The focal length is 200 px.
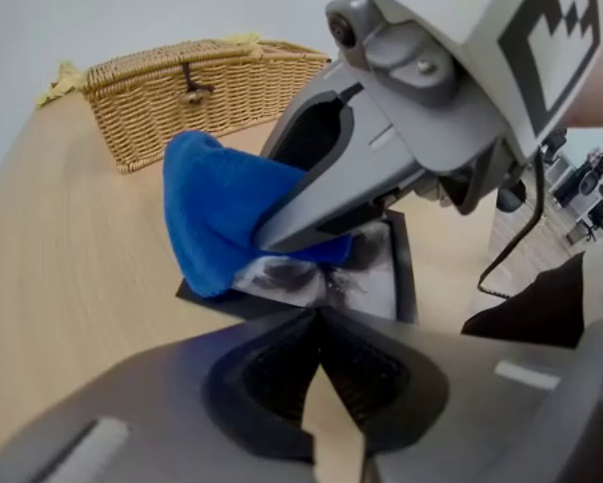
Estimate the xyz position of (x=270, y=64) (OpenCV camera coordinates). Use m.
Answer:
(-0.040, -0.207, 0.183)

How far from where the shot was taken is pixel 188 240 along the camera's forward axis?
0.380 feet

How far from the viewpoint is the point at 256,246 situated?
129 millimetres

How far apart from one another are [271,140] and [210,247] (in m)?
0.085

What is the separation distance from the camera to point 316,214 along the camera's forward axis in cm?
10.3

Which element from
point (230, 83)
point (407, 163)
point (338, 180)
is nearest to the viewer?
point (407, 163)

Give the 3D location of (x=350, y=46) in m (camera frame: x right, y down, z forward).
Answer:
(0.025, -0.104, 0.076)

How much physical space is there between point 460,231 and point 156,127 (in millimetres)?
339

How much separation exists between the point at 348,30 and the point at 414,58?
0.138 feet

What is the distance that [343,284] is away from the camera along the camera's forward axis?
0.441ft

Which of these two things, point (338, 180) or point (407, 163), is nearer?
point (407, 163)

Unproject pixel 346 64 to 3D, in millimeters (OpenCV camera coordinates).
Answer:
(27, -110, 95)

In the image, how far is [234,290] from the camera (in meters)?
0.122

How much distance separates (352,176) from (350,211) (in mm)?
18

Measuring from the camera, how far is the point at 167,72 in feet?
0.405

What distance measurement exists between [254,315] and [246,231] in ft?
0.167

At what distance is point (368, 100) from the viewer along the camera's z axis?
8.6 cm

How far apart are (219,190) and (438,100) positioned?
0.387ft

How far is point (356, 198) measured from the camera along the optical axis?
0.303ft

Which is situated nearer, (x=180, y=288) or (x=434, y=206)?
(x=180, y=288)

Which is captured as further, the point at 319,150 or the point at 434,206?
the point at 434,206

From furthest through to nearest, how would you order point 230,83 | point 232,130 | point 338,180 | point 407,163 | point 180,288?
point 232,130, point 230,83, point 180,288, point 338,180, point 407,163

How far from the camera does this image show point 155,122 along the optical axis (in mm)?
153
